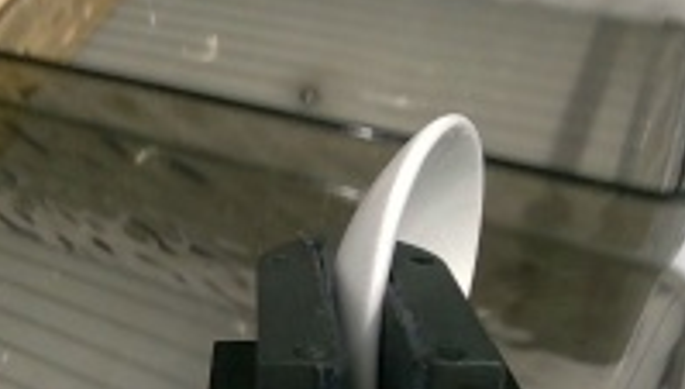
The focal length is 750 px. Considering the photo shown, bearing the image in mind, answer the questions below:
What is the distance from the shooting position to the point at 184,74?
0.31 m

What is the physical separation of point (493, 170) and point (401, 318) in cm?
7.9

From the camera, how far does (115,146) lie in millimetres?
189

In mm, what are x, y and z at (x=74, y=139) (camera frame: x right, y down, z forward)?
(-71, -15, 195)

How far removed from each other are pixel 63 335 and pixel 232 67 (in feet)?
0.43

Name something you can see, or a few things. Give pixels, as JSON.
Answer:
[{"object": "spoon", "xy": [421, 232]}]

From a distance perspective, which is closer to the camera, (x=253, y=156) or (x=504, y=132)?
(x=253, y=156)

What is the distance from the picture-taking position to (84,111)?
18.9cm

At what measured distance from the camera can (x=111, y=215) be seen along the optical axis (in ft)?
0.74

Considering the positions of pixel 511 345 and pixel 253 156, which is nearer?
pixel 253 156

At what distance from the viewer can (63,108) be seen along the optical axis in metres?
0.19

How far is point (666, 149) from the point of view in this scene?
0.26m

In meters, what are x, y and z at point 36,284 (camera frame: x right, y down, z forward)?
(-0.105, 0.030, 0.245)

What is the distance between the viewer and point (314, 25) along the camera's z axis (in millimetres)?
318

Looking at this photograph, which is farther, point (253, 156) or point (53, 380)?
point (53, 380)

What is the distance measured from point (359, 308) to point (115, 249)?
169 millimetres

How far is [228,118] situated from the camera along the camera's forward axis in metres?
0.18

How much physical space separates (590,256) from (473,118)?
0.12 metres
